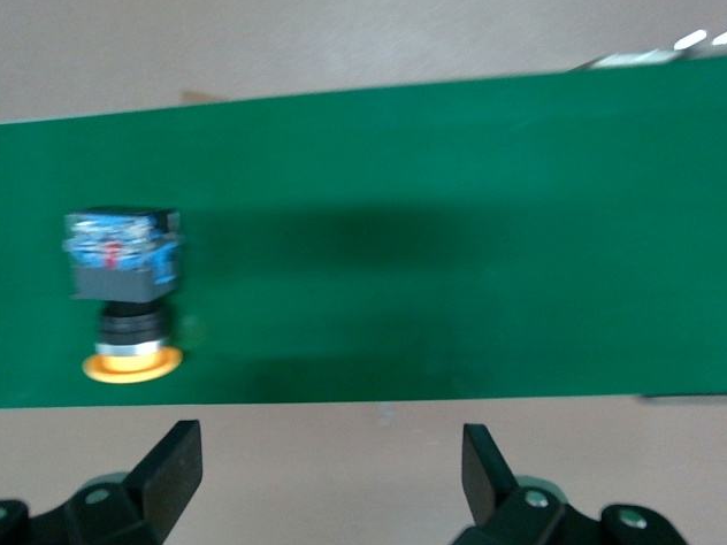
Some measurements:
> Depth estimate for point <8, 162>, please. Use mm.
207 millimetres.
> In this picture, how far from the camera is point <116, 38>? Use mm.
254 millimetres.
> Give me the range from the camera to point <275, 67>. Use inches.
10 inches.
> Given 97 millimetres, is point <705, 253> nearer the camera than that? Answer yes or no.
No.
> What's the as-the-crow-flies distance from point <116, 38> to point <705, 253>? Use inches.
13 inches.
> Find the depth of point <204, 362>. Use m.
0.23 metres.
